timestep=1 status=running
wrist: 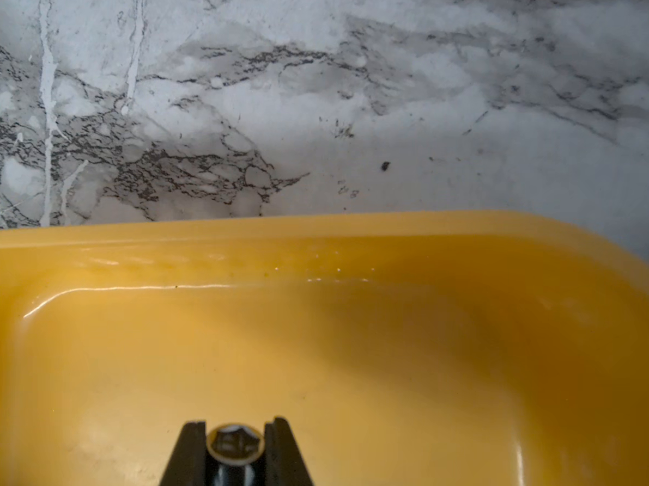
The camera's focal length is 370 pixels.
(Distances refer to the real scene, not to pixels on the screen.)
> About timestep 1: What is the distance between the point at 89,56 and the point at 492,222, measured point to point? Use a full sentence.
Measured point to point, the point at 89,56 and the point at 492,222 are 187 mm apart.
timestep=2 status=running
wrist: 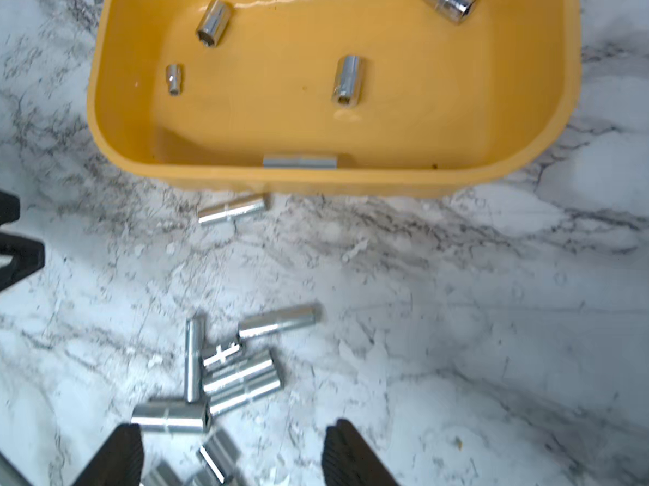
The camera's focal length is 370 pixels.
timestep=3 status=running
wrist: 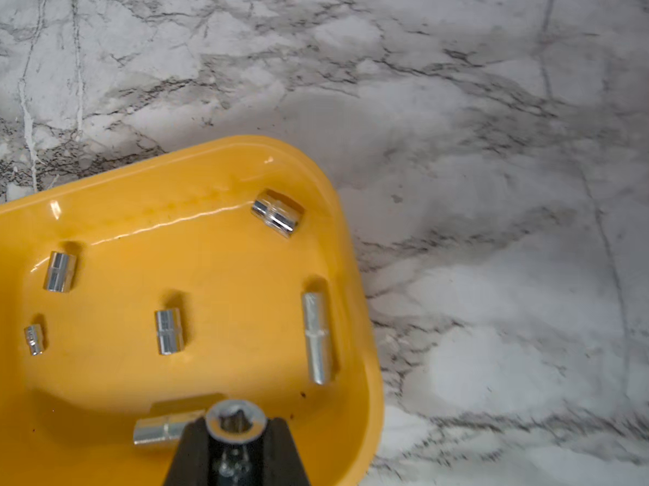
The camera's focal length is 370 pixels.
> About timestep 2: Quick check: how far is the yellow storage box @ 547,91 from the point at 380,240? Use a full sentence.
Between the yellow storage box @ 547,91 and the point at 380,240, the distance is 102 mm.
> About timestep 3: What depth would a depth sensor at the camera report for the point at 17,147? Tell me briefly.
The scene depth at the point at 17,147 is 246 mm.
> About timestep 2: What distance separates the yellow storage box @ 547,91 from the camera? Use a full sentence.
Judging by eye, the yellow storage box @ 547,91 is 193 mm from the camera.
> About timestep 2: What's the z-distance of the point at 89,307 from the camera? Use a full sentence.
The point at 89,307 lies at roughly 236 mm from the camera.
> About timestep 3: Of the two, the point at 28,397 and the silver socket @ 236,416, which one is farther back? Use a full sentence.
Looking at the point at 28,397 and the silver socket @ 236,416, the one further back is the point at 28,397.
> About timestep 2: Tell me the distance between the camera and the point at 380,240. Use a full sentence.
The z-distance from the camera to the point at 380,240 is 243 mm.
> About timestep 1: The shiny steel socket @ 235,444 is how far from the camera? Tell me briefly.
The depth of the shiny steel socket @ 235,444 is 75 mm.
